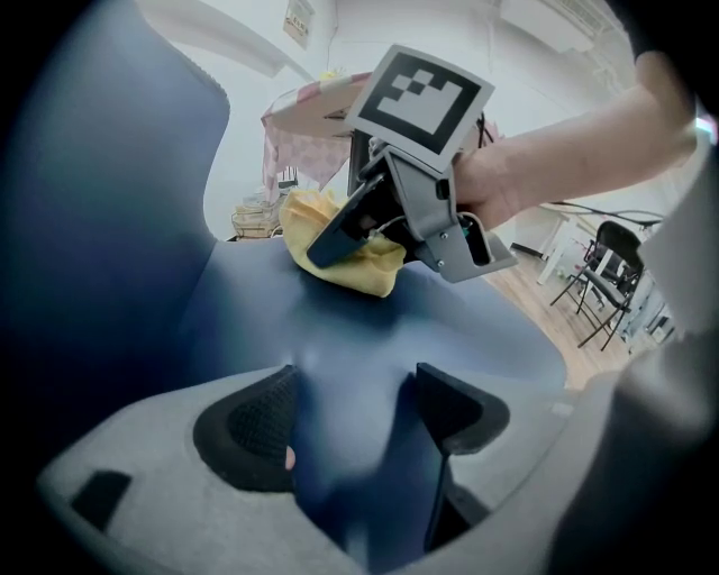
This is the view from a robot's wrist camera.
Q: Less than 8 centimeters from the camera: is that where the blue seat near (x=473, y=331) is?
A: no
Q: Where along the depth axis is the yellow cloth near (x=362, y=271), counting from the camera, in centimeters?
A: 16.5 centimeters
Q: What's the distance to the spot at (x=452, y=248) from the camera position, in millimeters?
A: 123 millimeters
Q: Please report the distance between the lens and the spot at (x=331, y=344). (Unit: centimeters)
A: 12.7 centimeters
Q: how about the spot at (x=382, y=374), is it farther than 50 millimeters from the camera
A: yes
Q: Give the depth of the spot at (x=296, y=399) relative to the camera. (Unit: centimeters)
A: 8.0 centimeters
